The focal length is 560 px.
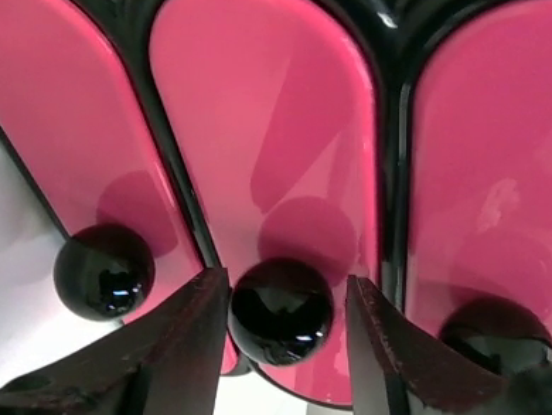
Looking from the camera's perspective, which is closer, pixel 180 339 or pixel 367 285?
pixel 180 339

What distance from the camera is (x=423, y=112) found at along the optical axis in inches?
4.26

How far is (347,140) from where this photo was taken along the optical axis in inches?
4.71

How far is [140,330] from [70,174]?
0.268 ft

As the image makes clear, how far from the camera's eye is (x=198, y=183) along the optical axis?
0.148 metres

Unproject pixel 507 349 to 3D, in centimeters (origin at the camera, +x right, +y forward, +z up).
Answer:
(5.6, 13.1, -3.4)

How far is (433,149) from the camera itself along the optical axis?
113mm

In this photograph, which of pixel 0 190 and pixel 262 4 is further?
pixel 0 190

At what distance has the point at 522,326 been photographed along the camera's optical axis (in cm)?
13.3

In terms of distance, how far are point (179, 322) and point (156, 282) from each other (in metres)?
0.089

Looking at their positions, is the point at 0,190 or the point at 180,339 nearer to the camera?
the point at 180,339

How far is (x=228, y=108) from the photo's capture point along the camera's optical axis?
12.6 centimetres

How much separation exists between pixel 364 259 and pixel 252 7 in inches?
2.73

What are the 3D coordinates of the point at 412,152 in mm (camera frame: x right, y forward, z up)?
(29, 116, 12)

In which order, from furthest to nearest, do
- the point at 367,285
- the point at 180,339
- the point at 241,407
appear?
the point at 241,407 > the point at 367,285 > the point at 180,339

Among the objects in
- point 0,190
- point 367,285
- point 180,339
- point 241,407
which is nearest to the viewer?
point 180,339

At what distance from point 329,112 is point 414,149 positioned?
19mm

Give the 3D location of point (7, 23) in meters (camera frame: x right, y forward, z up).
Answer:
(-0.062, 0.132, 0.043)

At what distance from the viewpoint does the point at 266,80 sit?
117mm

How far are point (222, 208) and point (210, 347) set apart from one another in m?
0.039

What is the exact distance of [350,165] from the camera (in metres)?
0.124

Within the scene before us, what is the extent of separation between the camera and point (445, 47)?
9.8cm

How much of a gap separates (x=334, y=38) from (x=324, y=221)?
0.050 meters
